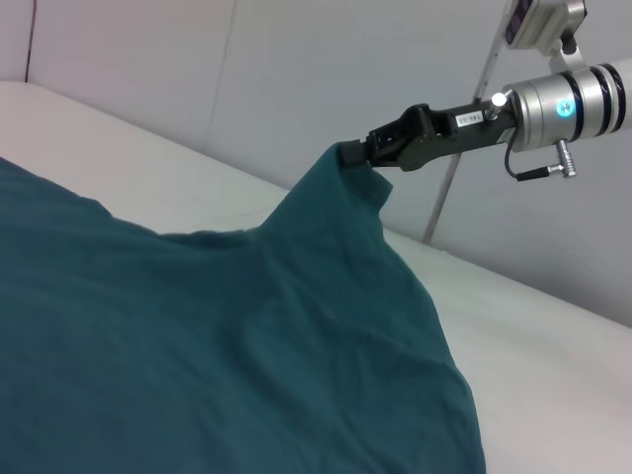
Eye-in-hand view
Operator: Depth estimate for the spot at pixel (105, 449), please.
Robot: Approximately 30.6 centimetres
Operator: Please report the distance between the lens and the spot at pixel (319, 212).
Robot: Approximately 52.1 centimetres
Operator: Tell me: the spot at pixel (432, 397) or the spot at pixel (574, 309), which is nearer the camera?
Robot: The spot at pixel (432, 397)
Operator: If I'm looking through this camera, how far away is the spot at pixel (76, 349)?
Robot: Approximately 37.8 centimetres
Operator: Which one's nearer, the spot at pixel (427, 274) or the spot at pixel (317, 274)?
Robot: The spot at pixel (317, 274)
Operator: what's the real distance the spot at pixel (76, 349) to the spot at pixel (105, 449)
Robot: Approximately 9.2 centimetres
